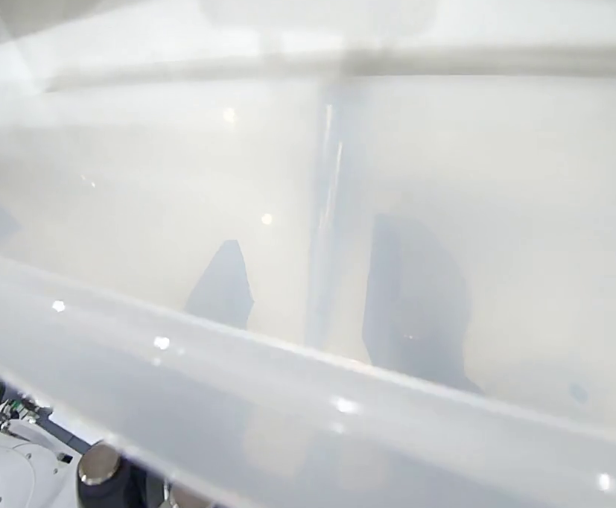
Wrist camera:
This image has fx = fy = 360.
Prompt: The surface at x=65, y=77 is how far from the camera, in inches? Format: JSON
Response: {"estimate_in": 6}

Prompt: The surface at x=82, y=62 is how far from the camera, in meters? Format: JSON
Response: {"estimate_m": 0.14}

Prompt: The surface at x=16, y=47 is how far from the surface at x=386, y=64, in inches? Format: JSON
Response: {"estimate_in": 6}

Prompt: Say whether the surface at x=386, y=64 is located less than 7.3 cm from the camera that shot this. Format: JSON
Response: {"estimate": false}

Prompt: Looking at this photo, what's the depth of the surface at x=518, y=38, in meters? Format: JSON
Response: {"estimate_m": 0.07}

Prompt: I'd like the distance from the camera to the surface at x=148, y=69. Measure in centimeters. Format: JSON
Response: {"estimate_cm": 13}

